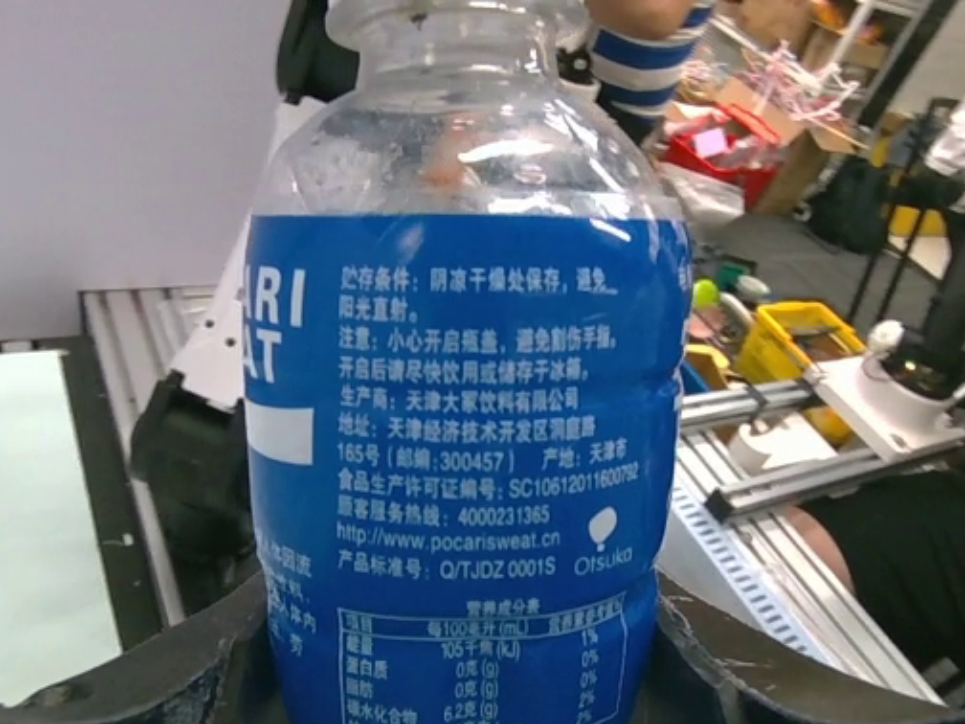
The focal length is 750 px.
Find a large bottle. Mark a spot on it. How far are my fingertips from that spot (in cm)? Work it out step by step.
Where the fingertips would meet: at (464, 554), depth ≈ 14.9 cm
Large bottle: at (470, 249), depth ≈ 7.5 cm
Forward = object depth - fingertip depth = 7.5 - 14.9 = -7.4 cm
Right of the fingertips ≈ 0.1 cm
Down from the fingertips ≈ -3.9 cm
Total distance = √(forward² + right² + down²) = √((-7.4)² + 0.1² + (-3.9)²) = 8.4 cm
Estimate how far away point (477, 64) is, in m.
0.090
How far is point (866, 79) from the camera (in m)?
3.436
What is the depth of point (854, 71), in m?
3.446
